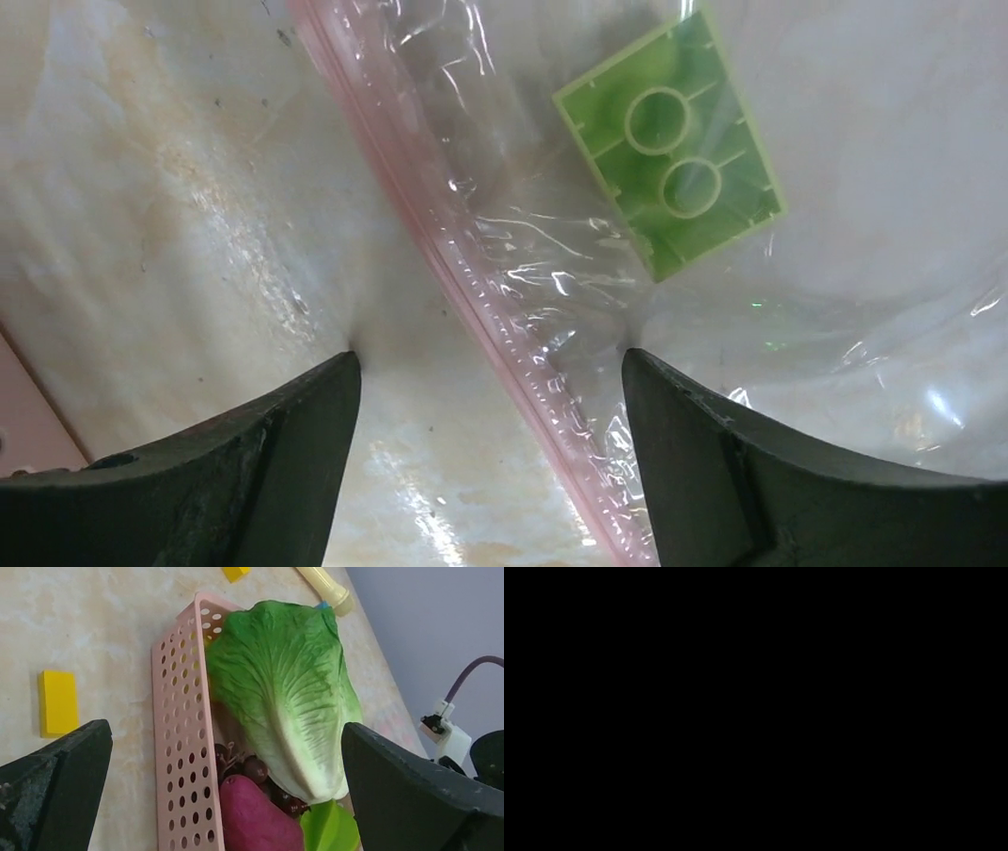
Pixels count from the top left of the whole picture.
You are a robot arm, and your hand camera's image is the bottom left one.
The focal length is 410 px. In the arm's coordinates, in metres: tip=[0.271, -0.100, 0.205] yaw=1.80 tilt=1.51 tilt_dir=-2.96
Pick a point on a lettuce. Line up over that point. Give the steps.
Lettuce: pixel (289, 690)
Spot straight below the gripper: (36, 836)
Offset right in the picture ≈ 0.129 m
Offset up in the picture ≈ 0.112 m
Picture right, in the arm's axes = (cos(yaw), sin(yaw)) = (cos(1.80), sin(1.80)) = (-0.227, 0.974)
Picture up, in the arm's axes = (-sin(yaw), cos(yaw)) = (-0.974, -0.227)
Move = offset right × picture right + offset up × picture up = 0.129 × (-0.227, 0.974) + 0.112 × (-0.974, -0.227) = (-0.138, 0.100) m
Target = tip + move = (0.271, -0.100) + (-0.138, 0.100) = (0.133, 0.000) m
Distance to move = √((-0.138)² + 0.100²) = 0.170 m
Lined up to begin with (within 0.02 m)? 0.170 ≥ 0.02, so no
